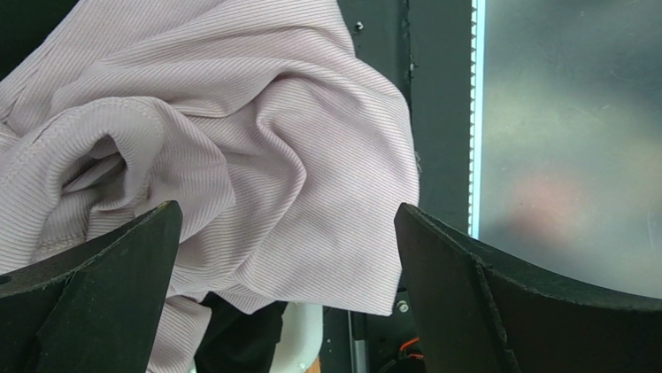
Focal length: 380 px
fingertips to the striped cloth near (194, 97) along approach axis = 53mm
the striped cloth offset left or right of the jaws = left 43mm
